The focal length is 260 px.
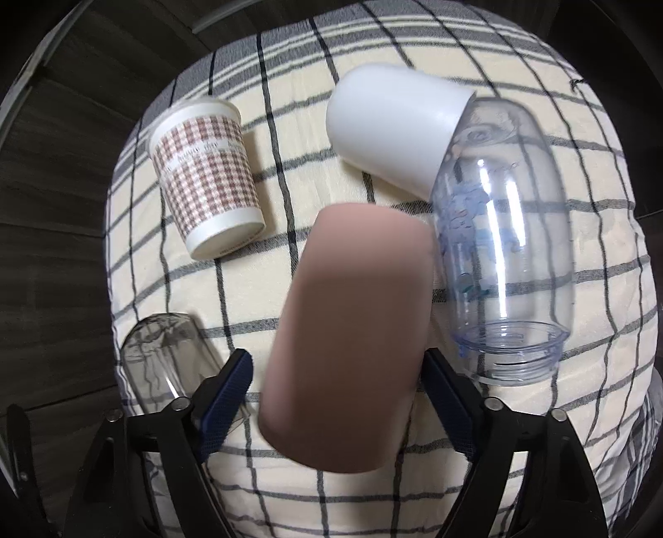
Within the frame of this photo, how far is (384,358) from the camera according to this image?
0.282 ft

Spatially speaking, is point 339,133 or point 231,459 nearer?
point 339,133

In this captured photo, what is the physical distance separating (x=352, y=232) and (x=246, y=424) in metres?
0.167

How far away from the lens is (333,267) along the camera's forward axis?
0.301 ft

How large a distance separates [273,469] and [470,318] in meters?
0.186

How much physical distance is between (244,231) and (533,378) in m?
0.171

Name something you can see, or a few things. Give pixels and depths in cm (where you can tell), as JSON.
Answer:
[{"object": "clear glass", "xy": [162, 364]}, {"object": "clear plastic cup", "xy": [497, 265]}, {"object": "pink cup", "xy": [352, 331], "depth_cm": 8.5}, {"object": "checked cloth", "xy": [560, 137]}, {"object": "white cup", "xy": [394, 124], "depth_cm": 9.1}, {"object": "patterned paper cup", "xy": [207, 182], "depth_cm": 12.1}]

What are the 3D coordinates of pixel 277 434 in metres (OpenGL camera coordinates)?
(-0.022, -0.057, -0.084)

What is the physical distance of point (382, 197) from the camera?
0.149 meters

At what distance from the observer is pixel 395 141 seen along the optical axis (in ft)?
0.314

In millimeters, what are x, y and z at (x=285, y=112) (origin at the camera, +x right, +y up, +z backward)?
(-39, 135, -165)

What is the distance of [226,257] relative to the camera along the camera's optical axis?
17.3 centimetres

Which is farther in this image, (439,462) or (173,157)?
(439,462)

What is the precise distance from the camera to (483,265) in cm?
8.7

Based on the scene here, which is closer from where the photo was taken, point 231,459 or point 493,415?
point 493,415

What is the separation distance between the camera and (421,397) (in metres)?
0.141

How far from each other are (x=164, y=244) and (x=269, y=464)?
20.9cm

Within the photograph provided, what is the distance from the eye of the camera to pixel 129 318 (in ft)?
0.668
